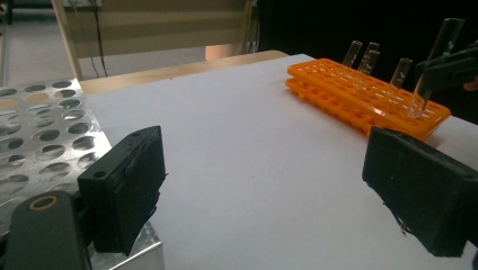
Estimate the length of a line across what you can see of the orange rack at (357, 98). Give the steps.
Actual span ≈ 23.9 cm
Opposite edges: (287, 72), (432, 132)
Apparent span = √((432 - 287)² + (132 - 72)²) = 157 px
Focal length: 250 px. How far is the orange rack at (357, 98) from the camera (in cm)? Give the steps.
Depth = focal length × actual span / apparent span = 250 × 23.9 / 157 = 38.1 cm
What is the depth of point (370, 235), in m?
0.24
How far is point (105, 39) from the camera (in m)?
1.41
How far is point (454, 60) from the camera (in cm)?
23.7
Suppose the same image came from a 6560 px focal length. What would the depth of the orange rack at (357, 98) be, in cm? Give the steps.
Depth = focal length × actual span / apparent span = 6560 × 23.9 / 157 = 998.6 cm
